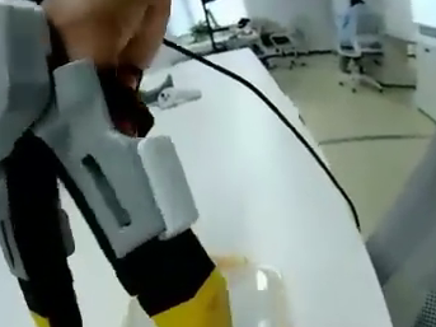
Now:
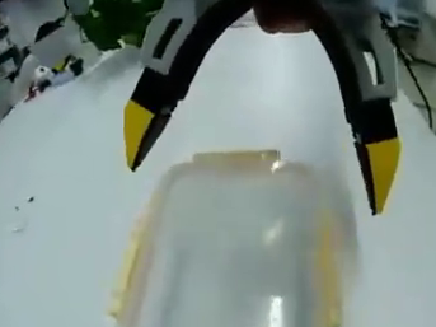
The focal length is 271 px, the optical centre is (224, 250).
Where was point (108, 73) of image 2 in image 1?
hidden
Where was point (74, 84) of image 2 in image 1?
hidden
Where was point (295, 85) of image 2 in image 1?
hidden
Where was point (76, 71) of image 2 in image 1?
hidden
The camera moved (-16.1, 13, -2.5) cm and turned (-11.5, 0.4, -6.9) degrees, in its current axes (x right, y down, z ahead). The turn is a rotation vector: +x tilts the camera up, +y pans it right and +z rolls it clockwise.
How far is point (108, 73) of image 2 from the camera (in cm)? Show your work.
Same point in image 1: hidden, so can't triangulate
Depth by eye ≈ 56.9 cm
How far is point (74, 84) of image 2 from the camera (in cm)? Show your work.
Same point in image 1: hidden, so can't triangulate
Depth by eye ≈ 59.6 cm
